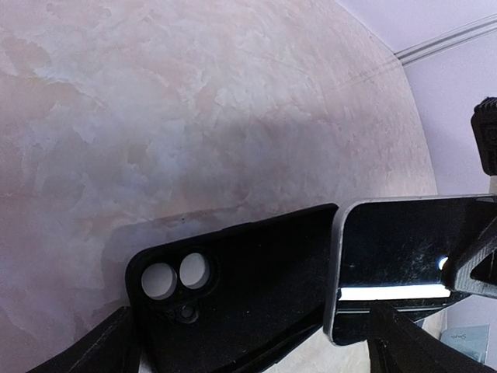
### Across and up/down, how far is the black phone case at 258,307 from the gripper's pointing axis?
right by 4 millimeters / down by 30 millimeters

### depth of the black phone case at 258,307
136 millimeters

